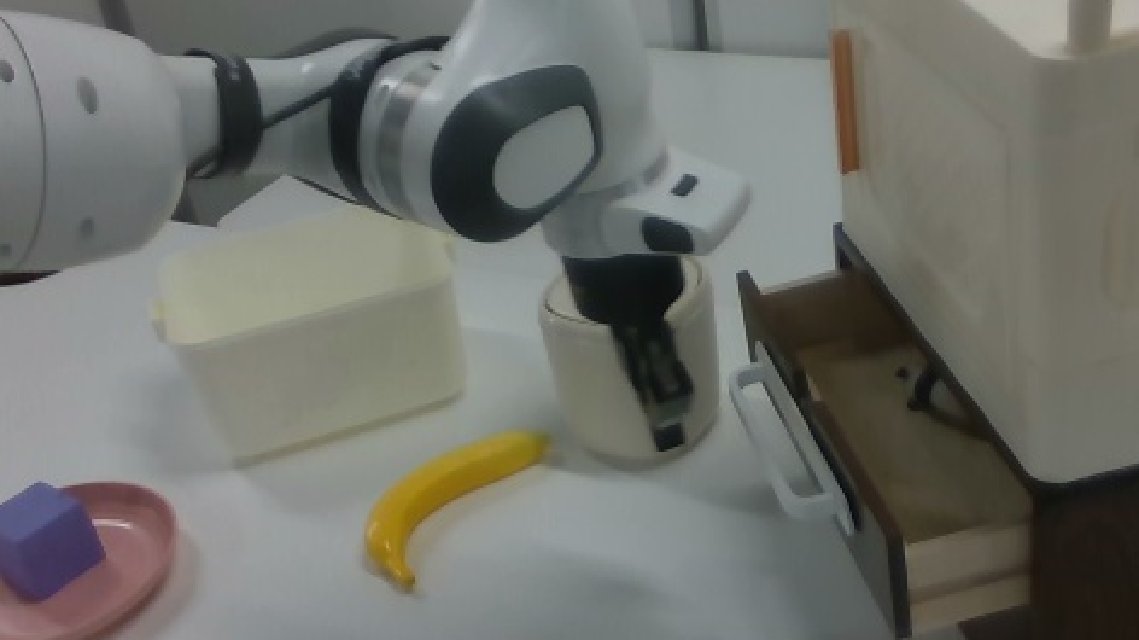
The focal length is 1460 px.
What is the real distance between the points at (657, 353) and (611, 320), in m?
0.037
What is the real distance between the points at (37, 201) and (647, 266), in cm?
39.1
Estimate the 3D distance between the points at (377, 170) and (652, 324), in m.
0.210
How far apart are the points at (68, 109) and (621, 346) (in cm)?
42.2
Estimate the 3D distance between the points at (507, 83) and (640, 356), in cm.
22.2
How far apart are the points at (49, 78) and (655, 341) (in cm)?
42.8
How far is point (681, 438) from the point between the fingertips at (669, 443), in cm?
1.9
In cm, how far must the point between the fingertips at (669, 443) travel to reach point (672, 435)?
2.1
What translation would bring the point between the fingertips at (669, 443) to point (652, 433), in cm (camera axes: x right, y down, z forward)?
-1.2, -0.7, -1.8
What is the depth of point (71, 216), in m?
0.594
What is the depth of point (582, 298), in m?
0.911
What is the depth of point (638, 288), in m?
0.895
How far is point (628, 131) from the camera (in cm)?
83.7
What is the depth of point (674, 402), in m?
0.936
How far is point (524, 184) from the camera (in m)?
0.772
